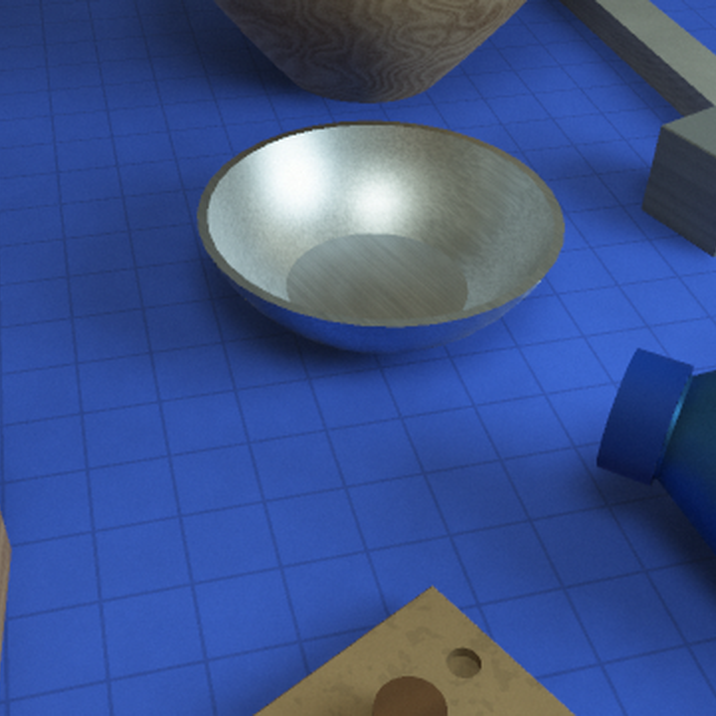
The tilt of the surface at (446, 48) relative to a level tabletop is 52°.
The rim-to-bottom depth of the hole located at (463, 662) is 3 mm.
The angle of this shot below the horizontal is 41°.
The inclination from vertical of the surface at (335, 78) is 40°.
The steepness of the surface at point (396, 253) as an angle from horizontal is 0°.
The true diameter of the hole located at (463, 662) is 7 mm.
